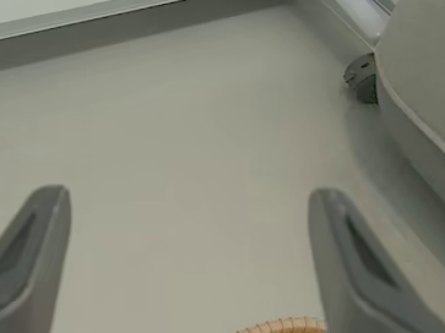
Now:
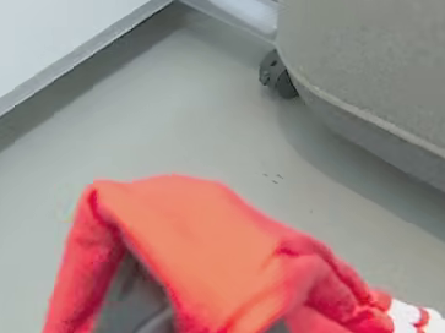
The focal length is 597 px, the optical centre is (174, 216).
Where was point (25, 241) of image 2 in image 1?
[84, 137]
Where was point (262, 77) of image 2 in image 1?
[347, 75]
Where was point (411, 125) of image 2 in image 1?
out of view
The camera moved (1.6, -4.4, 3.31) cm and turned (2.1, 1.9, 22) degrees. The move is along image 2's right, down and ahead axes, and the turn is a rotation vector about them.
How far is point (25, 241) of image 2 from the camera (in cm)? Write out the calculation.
Match in image 1: (84, 137)
Lens distortion: small
Without the rotation = (84, 137) rotated by (-2.1, -1.9, -22) degrees = (45, 201)
Parallax in y = 201 - 241 = -40 px
Pixels from centre = 201 - 216 = -15 px
Depth = (focal length × move down - pixels from centre × move ahead) / parallax = (597 × (-4.4) - (-15) × 3.31) / (-40) = (-2626.8 - (-49.65)) / (-40) = -2577.15 / (-40) = 64.4 cm
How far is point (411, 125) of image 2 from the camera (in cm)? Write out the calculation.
Match in image 1: out of view, so can't triangulate
Depth by eye ≈ 47.7 cm
